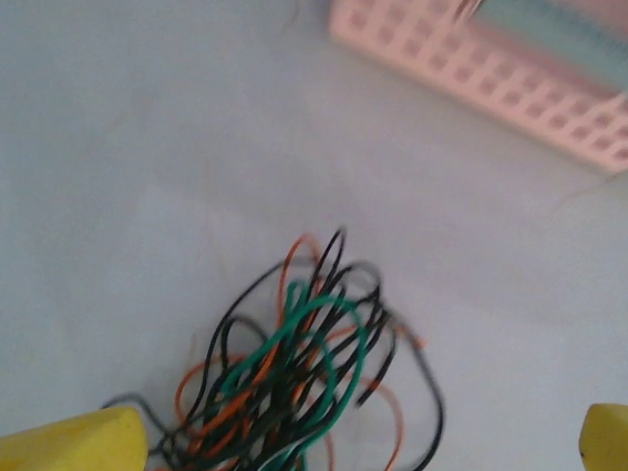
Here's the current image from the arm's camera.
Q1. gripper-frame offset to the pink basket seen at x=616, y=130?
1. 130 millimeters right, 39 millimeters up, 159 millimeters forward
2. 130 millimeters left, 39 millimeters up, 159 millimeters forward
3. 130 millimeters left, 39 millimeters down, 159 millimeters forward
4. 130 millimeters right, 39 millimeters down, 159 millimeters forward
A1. 1. 130 millimeters right, 39 millimeters up, 159 millimeters forward

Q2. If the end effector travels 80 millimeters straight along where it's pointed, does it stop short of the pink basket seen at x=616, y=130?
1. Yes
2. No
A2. 1. Yes

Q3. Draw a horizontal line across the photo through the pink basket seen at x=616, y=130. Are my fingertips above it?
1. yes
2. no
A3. 2. no

